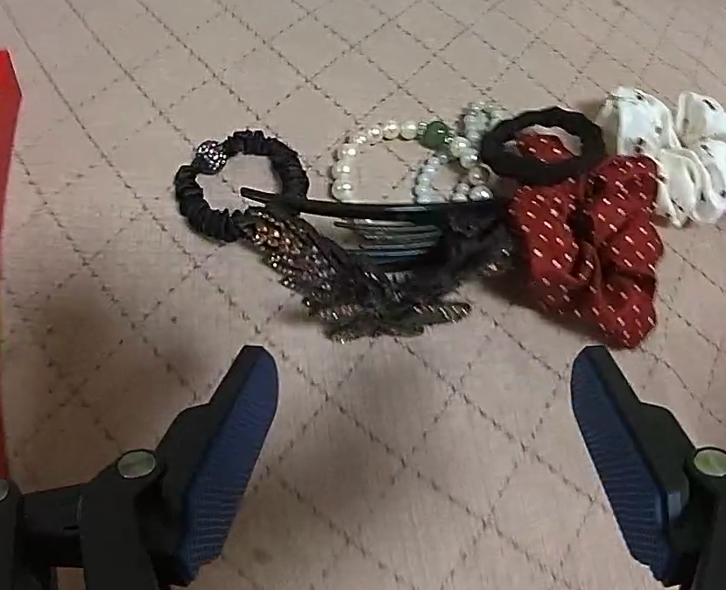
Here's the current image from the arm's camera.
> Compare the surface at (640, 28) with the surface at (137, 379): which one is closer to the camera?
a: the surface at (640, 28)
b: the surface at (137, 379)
b
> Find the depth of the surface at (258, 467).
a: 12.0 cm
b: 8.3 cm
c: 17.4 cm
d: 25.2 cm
c
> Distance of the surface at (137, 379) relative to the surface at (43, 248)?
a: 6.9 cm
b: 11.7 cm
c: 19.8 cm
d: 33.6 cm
a
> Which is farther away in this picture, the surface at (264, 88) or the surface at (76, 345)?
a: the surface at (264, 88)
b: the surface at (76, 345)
a
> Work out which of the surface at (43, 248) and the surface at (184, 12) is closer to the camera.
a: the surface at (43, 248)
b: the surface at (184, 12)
a
